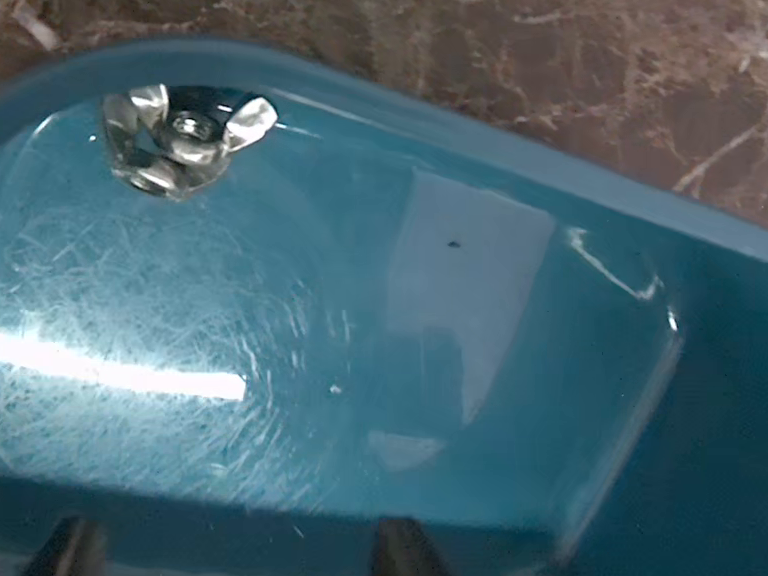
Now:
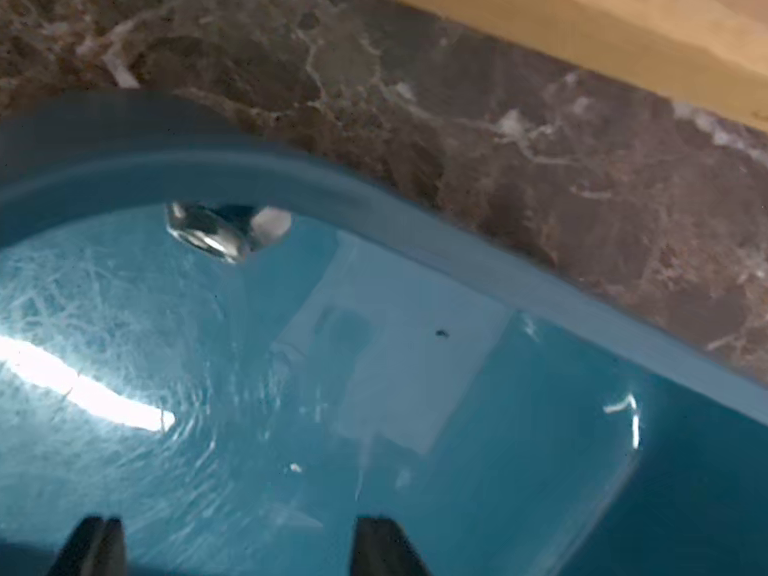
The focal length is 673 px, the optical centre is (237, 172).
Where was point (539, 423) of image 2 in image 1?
[558, 263]
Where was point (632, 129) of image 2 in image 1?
out of view
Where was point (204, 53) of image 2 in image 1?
out of view
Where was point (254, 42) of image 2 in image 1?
out of view
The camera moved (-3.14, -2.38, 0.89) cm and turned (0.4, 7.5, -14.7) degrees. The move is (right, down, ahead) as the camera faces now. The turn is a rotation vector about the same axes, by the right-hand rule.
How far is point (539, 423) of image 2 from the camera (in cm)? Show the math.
Match in image 1: (558, 263)
Lens distortion: small, but non-square pixels can throw off triangulation
Depth ≈ 20.2 cm
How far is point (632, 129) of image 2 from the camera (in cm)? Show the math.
Match in image 1: out of view, so can't triangulate
Depth ≈ 17.4 cm
